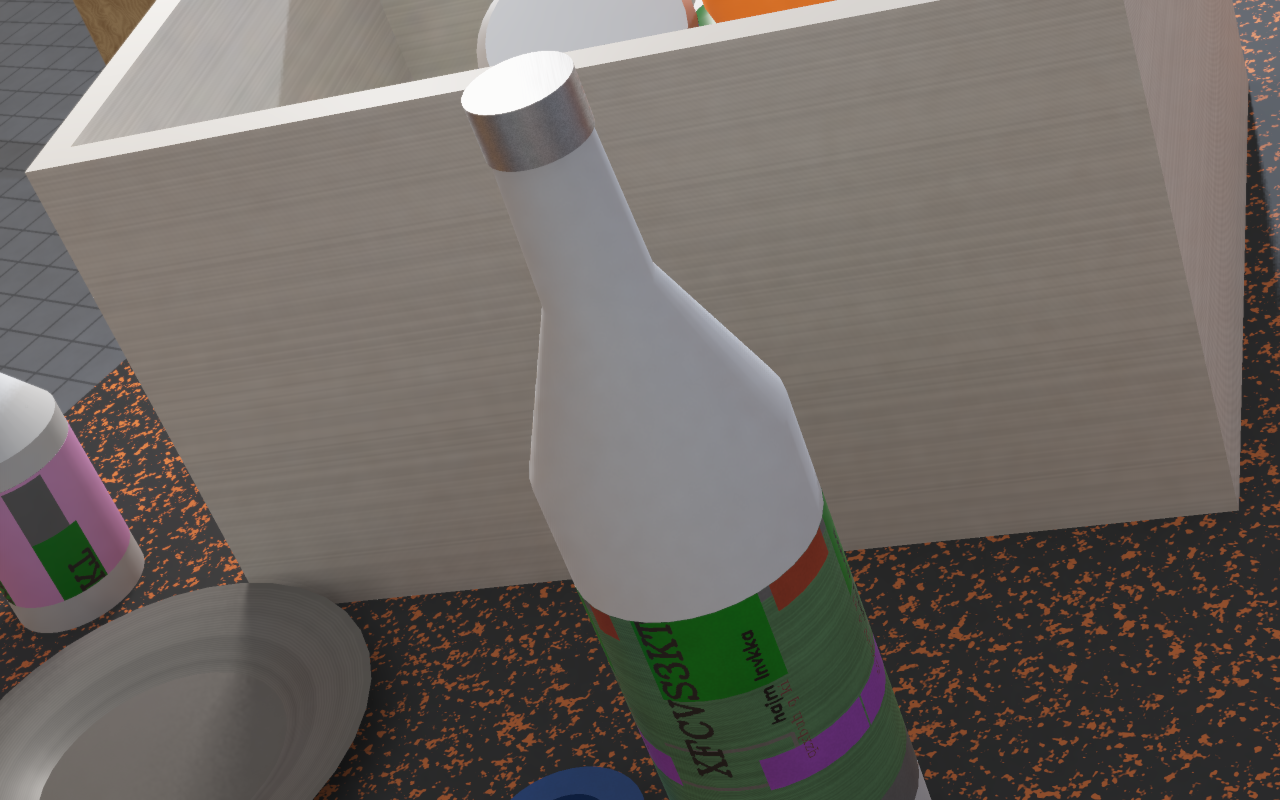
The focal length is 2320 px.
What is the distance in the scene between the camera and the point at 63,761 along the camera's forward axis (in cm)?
92.3

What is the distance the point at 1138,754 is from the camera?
749 millimetres

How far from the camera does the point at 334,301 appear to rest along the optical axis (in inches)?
33.69

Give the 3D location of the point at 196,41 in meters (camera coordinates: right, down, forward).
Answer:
(-0.181, -0.147, 0.948)

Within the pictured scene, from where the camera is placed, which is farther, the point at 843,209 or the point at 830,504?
the point at 830,504

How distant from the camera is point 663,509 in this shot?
61.5 centimetres

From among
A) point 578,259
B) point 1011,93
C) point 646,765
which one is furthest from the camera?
point 646,765

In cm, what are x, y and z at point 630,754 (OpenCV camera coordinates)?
(-0.3, 12.6, 82.6)

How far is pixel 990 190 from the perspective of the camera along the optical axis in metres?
0.766

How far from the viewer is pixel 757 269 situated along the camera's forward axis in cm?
80.6

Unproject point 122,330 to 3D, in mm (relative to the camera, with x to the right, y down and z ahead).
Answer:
(-198, -27, 887)

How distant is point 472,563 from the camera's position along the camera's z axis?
925 millimetres

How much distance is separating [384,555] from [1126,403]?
30.6 centimetres

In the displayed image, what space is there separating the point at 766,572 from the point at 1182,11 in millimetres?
333

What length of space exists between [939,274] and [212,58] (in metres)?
0.340

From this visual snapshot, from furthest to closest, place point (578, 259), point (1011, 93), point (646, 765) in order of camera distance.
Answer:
1. point (646, 765)
2. point (1011, 93)
3. point (578, 259)

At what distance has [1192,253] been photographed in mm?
793

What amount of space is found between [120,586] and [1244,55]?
22.22 inches

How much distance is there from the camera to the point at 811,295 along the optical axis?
2.650ft

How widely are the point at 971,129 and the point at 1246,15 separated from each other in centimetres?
40.5

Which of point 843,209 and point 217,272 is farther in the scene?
point 217,272

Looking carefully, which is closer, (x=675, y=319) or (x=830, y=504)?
(x=675, y=319)

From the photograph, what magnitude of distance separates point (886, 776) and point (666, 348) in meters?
0.164
